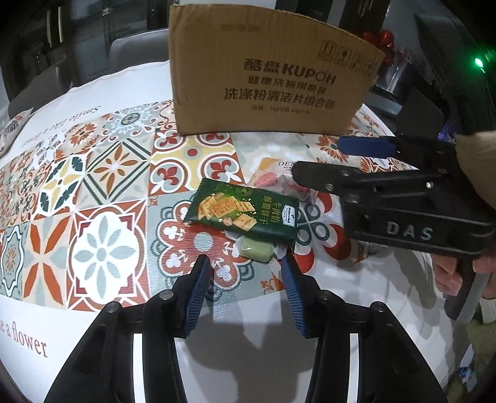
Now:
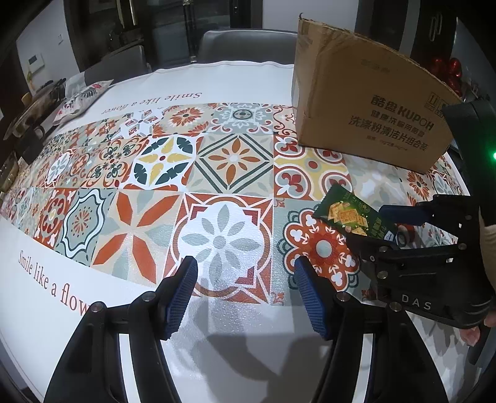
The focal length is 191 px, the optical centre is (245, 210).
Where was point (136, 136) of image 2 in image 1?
[43, 165]
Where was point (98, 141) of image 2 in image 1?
[17, 177]
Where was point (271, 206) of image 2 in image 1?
[144, 207]
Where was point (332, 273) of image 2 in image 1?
[217, 268]
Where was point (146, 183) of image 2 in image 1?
[48, 209]
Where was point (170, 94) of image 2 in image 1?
[75, 113]
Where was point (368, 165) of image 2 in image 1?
[263, 138]
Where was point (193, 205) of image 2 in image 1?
[80, 223]
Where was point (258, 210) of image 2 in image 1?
[132, 214]
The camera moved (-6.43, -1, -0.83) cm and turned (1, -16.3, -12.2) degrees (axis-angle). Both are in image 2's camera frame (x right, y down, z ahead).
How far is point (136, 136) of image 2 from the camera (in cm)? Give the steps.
In image 1: (43, 165)
Lens distortion: too large to triangulate
Estimated depth ≈ 24.7 cm
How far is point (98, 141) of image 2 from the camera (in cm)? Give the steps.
In image 1: (17, 177)
Lens distortion: too large to triangulate
Estimated depth ≈ 25.4 cm
